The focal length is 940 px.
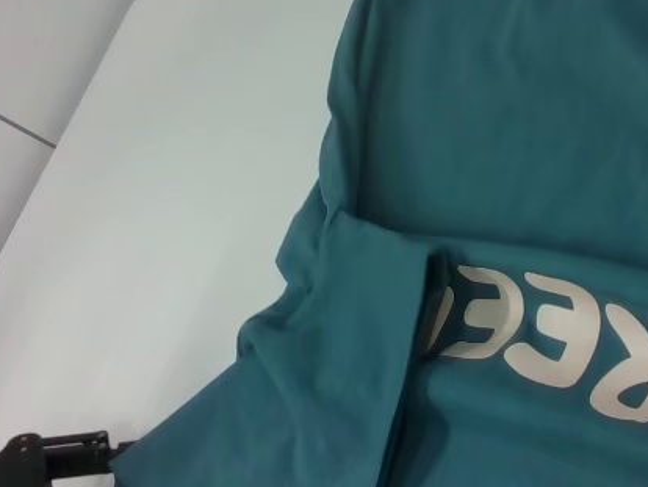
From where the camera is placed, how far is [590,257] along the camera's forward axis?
0.380m

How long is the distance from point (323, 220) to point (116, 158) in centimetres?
33.9

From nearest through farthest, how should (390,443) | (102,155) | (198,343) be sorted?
1. (390,443)
2. (198,343)
3. (102,155)

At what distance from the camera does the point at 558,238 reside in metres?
0.399

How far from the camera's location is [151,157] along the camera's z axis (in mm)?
748

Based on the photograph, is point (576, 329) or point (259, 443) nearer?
point (576, 329)

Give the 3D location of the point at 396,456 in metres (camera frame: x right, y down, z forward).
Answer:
(0.031, 0.092, 0.411)

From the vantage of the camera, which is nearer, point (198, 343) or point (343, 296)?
point (343, 296)

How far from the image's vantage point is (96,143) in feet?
2.751

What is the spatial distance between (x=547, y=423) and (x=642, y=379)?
4.0cm

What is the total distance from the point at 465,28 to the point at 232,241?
0.205 meters

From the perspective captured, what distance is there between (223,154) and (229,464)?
0.827ft

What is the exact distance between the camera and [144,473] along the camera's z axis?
0.528m

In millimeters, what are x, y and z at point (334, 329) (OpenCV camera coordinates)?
(5, 41, 458)

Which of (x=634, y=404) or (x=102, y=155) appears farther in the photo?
(x=102, y=155)

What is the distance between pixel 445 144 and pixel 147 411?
261mm

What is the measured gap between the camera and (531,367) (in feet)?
1.246

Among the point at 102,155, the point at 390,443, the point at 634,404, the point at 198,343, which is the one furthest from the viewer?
the point at 102,155

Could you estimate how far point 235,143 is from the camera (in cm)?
66.1

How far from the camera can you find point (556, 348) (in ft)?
1.243

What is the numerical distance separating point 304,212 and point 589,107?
0.169 meters

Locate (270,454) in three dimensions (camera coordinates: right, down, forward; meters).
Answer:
(-0.026, 0.103, 0.468)

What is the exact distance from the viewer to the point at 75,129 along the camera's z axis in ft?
2.910
